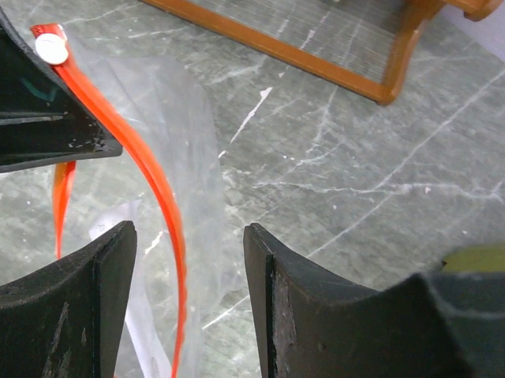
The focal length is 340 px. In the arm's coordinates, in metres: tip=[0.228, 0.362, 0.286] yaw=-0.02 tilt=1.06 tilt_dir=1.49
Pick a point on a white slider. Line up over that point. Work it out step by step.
White slider: pixel (51, 48)
Where the gripper would land: (174, 244)
Gap right in the picture ≈ -0.066 m
Gap up in the picture ≈ 0.086 m
Picture right, in the arm's axes = (cos(yaw), sin(yaw)) = (cos(-0.02), sin(-0.02)) = (1.000, -0.020)
Picture up, in the arm's axes = (-sin(yaw), cos(yaw)) = (0.020, 1.000)
Move = gap right × picture right + gap up × picture up = -0.066 × (1.000, -0.020) + 0.086 × (0.020, 1.000) = (-0.064, 0.087) m
New position = tip + move = (0.228, 0.362) + (-0.064, 0.087) = (0.164, 0.449) m
Length of the move = √((-0.064)² + 0.087²) = 0.108 m
Lined up already (within 0.02 m)? 0.108 ≥ 0.02, so no
